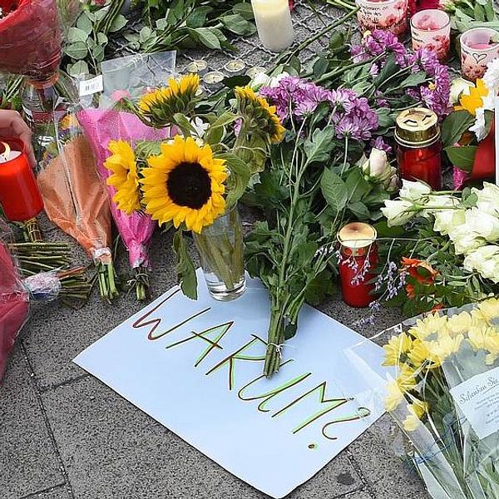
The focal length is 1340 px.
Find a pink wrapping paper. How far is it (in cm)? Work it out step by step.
Position in the image: (100, 142)
Endpoints: (108, 109), (143, 265)
Size in the image = sqrt((143 - 108)**2 + (265 - 109)**2) = 160 px
Real size ~ 26.8 cm
Distance from the camera = focal length * real size / size in the image = 1340 * 26.8 / 160 = 224.4 cm
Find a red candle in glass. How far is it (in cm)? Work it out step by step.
Position in the image: (358, 263)
Endpoints: (357, 307), (358, 222)
Size in the image = sqrt((358 - 357)**2 + (307 - 222)**2) = 85 px
Real size ~ 12.4 cm
Distance from the camera = focal length * real size / size in the image = 1340 * 12.4 / 85 = 195.5 cm
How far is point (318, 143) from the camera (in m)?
2.07
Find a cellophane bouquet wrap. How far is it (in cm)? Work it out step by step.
Position in the image: (133, 134)
Endpoints: (125, 57), (138, 298)
Size in the image = sqrt((138 - 125)**2 + (298 - 57)**2) = 241 px
Real size ~ 40.7 cm
Distance from the camera = focal length * real size / size in the image = 1340 * 40.7 / 241 = 226.3 cm
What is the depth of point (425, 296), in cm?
188.4
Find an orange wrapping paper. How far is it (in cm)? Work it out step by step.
Position in the image: (76, 197)
Endpoints: (63, 147), (103, 262)
Size in the image = sqrt((103 - 63)**2 + (262 - 147)**2) = 122 px
Real size ~ 20.7 cm
Distance from the camera = focal length * real size / size in the image = 1340 * 20.7 / 122 = 227.4 cm
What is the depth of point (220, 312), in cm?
206.0
